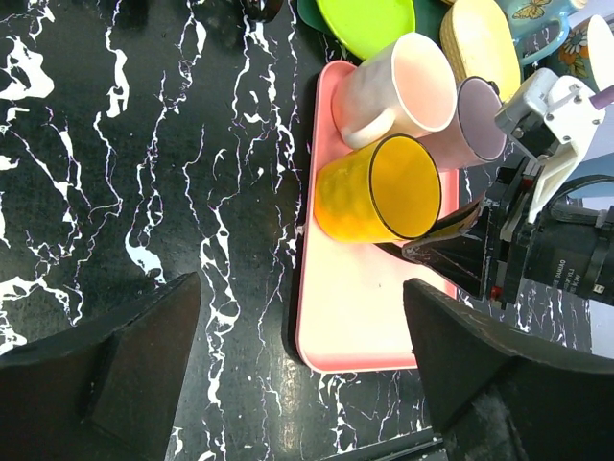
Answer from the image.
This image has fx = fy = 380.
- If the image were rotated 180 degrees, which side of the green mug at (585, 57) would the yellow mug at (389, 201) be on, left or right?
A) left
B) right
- B)
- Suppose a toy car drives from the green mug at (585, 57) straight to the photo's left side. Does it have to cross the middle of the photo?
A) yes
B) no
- A)
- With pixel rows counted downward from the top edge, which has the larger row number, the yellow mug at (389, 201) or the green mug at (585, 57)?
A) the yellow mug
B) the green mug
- A)
